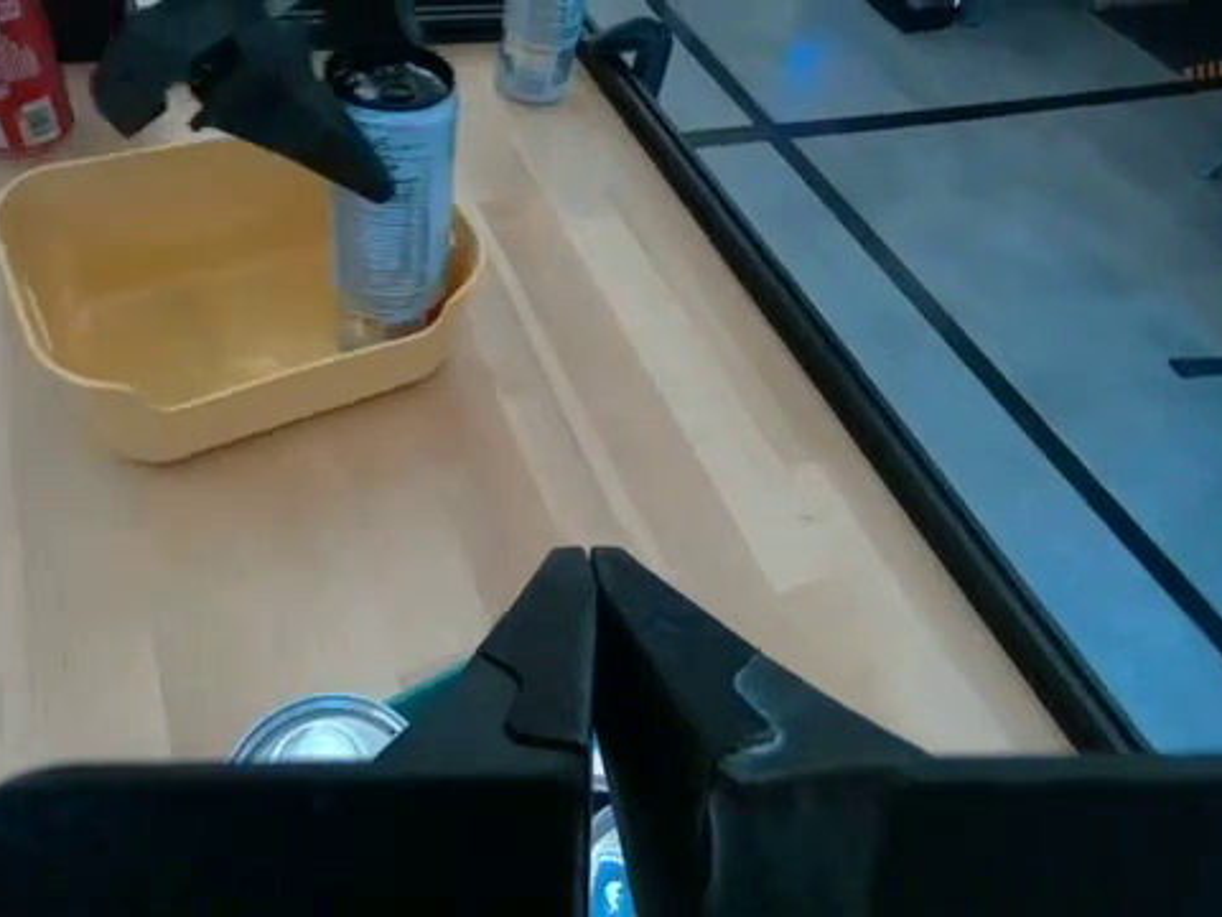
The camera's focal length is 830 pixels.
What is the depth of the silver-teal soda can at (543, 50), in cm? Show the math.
True span ≈ 5.4 cm
Opposite edges: (501, 46), (574, 54)
Span in the image = sqrt((574 - 501)^2 + (54 - 46)^2) = 73 px
Depth = focal length * true span / span in the image = 830 * 5.4 / 73 = 61.4 cm
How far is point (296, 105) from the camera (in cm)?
30.9
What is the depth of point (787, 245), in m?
1.984
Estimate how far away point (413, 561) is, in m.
0.387
